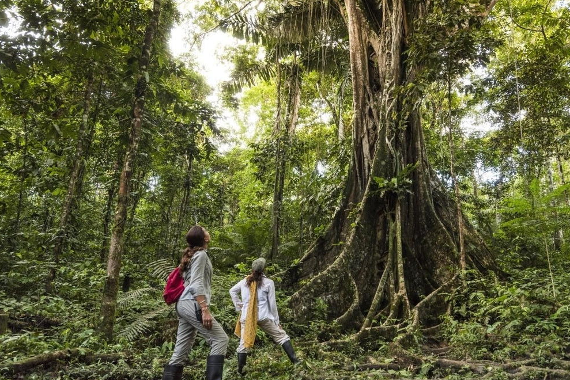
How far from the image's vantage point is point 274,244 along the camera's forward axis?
973 cm

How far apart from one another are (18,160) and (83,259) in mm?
3747

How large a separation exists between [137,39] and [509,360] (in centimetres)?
677

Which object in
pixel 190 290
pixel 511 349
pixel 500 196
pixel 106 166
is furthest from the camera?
pixel 500 196

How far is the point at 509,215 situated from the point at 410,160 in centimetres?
660

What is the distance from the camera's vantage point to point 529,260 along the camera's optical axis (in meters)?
9.57

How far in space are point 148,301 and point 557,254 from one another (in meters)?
10.2

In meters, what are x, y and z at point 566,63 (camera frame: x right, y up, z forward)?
(8.36, 3.75, 11.01)

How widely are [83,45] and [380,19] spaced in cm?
688

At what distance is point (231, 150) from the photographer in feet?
69.5

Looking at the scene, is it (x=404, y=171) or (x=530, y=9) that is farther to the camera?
(x=530, y=9)

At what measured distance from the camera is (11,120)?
9.01m

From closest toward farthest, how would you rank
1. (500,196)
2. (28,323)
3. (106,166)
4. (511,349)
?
(511,349) → (28,323) → (106,166) → (500,196)

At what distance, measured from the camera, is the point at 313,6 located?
33.8 ft

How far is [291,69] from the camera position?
41.7 feet

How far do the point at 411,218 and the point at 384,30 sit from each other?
14.2 ft

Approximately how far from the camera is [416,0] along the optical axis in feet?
26.8

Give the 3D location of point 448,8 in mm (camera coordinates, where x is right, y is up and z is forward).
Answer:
(2714, 3005, 6167)

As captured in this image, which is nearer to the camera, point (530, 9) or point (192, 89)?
point (530, 9)

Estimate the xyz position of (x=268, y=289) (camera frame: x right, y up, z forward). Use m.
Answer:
(-0.20, -1.22, 4.55)

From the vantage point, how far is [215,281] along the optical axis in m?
6.89

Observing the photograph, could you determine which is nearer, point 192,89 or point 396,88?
point 396,88

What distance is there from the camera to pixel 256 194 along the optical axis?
46.7 feet
